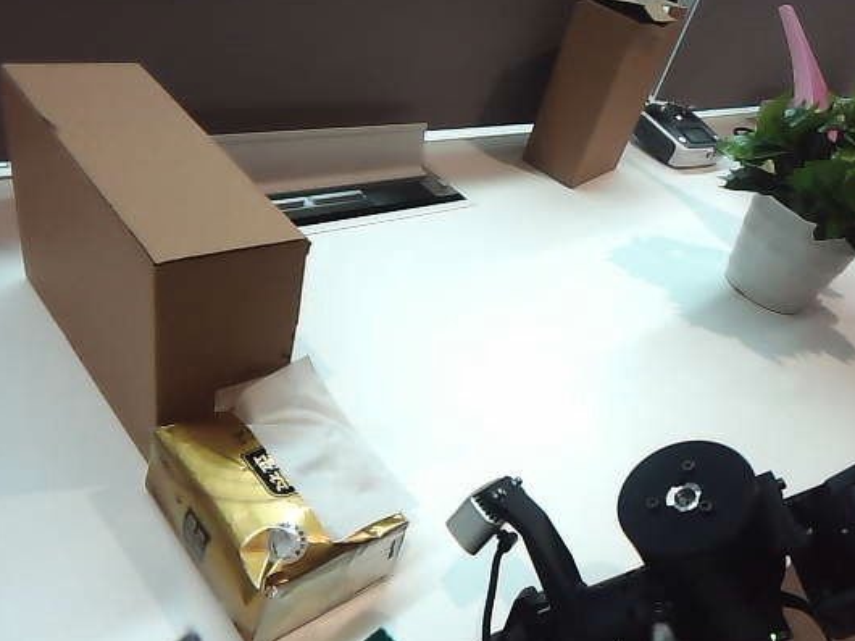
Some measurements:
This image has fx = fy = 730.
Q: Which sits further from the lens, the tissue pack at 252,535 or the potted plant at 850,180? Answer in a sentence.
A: My answer is the potted plant.
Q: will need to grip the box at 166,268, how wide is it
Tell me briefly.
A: Approximately 25.2cm.
